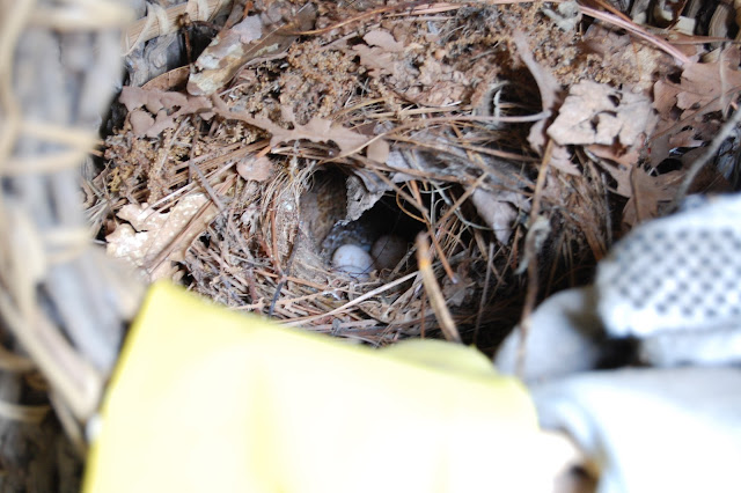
<question>How wide is the small stick at (435, 291), so I know how far to open the claw? [cm] Tell me briefly.</question>
<answer>Just about 0.6 cm.</answer>
